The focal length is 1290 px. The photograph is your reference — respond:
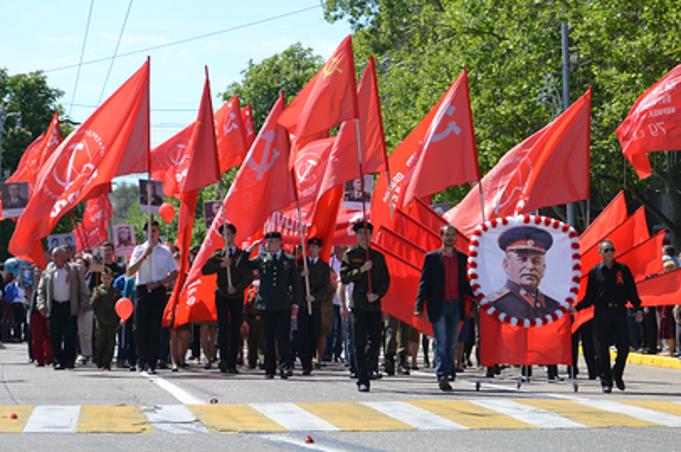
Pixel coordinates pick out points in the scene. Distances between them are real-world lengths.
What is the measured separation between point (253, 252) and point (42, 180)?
12.4 ft

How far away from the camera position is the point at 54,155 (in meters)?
20.9

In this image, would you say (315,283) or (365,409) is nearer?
(365,409)

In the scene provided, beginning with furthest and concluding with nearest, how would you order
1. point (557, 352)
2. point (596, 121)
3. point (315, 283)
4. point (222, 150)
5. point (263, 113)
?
point (263, 113) → point (596, 121) → point (222, 150) → point (315, 283) → point (557, 352)

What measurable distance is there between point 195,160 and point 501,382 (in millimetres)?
5480

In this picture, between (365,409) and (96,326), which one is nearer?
(365,409)

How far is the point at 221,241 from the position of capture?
1875 centimetres

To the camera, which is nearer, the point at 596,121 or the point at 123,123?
the point at 123,123

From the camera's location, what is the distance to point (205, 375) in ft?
57.2

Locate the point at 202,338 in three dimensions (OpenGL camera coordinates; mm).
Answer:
(-2135, -1746, -20092)

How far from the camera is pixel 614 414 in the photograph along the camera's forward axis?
11.8 m

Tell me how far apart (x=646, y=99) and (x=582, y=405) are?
520 cm

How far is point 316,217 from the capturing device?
1820cm

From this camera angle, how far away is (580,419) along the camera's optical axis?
11.4 meters

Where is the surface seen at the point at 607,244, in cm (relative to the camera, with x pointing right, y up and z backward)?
(316, -22, -1513)

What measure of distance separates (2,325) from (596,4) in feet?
54.2

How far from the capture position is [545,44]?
3549cm

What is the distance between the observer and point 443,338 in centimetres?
1470

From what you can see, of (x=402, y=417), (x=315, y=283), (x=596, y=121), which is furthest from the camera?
(x=596, y=121)

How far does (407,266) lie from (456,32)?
24316 mm

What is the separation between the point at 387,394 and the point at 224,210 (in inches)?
176

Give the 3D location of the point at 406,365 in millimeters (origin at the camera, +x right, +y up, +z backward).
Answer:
(930, -1979, -18275)

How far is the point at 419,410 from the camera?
477 inches
